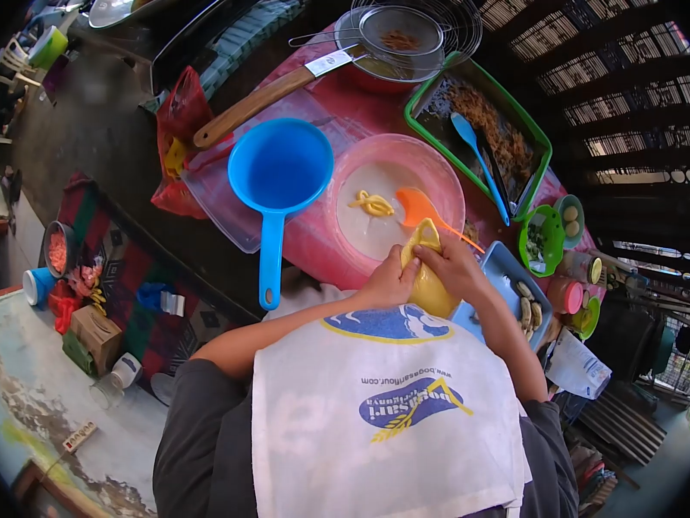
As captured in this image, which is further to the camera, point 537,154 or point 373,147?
point 537,154

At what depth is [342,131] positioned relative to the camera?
462mm

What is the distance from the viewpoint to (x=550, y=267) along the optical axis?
0.486m

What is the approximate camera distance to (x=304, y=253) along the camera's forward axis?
1.513 ft

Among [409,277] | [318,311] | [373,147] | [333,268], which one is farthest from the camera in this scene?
[333,268]

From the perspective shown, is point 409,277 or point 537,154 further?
point 537,154

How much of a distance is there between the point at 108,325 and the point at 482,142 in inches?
74.78

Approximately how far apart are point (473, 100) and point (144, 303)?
1600 mm

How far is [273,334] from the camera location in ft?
0.844

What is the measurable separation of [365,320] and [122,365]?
1.637m

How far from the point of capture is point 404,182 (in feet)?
1.570

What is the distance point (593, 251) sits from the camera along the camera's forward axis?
1.897 ft

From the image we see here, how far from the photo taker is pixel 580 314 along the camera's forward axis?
0.549m

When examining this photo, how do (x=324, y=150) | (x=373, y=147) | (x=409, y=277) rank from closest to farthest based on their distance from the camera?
(x=409, y=277), (x=324, y=150), (x=373, y=147)

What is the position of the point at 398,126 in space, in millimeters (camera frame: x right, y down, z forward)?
(111, -275, 494)

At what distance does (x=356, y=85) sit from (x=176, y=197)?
1.389 ft

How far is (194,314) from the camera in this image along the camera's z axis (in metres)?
1.165

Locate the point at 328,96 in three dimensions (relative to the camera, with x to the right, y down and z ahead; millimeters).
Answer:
(-33, -320, 451)

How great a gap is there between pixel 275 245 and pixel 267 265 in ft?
0.087

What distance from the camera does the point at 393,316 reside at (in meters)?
0.247

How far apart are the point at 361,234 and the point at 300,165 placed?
168 mm

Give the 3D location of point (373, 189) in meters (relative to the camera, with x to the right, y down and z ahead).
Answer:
(0.052, -0.127, 0.475)
